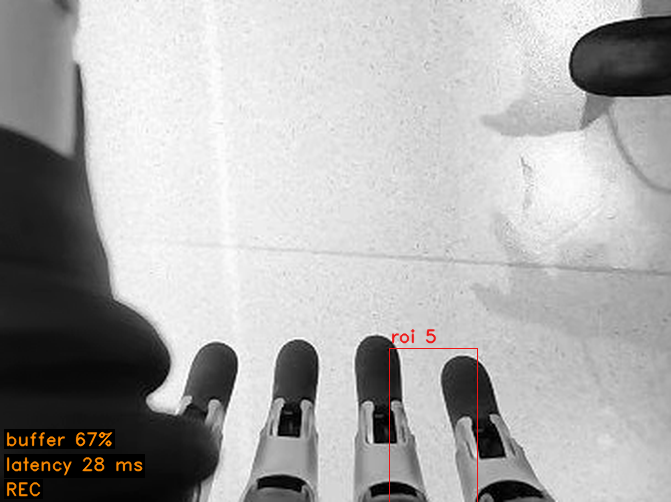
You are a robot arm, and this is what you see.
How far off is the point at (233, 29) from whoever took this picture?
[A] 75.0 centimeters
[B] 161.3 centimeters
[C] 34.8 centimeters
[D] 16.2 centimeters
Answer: A
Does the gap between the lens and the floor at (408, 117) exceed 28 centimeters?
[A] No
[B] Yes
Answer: B
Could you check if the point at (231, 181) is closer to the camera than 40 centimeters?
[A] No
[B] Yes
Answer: A
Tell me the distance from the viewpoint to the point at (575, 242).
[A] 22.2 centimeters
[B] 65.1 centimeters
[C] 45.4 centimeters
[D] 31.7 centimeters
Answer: B
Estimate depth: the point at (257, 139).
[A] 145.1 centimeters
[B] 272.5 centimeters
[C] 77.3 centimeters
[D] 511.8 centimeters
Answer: C
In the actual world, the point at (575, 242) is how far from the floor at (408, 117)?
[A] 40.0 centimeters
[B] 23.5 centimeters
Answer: B
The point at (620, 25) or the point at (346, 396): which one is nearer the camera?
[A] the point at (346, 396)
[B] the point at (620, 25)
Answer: B
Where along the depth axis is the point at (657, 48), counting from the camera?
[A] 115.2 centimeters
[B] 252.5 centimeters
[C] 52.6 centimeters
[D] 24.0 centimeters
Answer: C
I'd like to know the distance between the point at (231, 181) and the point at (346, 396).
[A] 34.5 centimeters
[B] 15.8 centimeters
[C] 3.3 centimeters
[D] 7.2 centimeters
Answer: A
